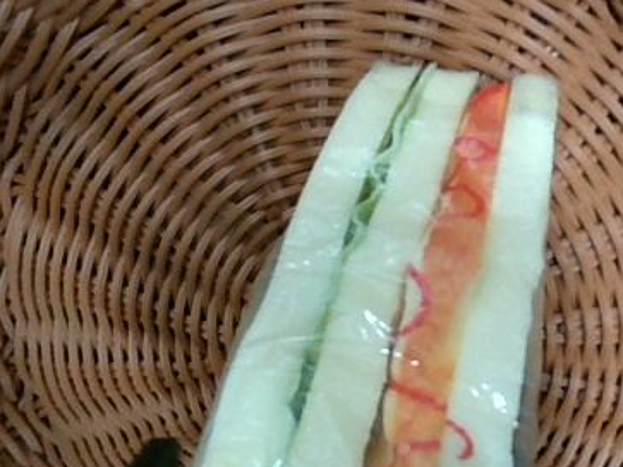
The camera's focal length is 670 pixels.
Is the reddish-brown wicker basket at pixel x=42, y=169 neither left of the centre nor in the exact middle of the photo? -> no
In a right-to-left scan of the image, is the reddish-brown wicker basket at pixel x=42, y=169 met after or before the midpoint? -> after
